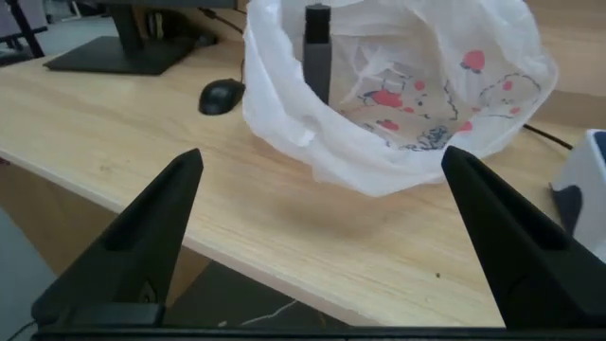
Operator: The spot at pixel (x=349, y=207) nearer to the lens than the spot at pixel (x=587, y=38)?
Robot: Yes.
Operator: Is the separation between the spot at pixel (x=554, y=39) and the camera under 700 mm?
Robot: Yes.
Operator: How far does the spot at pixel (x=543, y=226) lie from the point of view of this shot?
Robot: 80 mm.
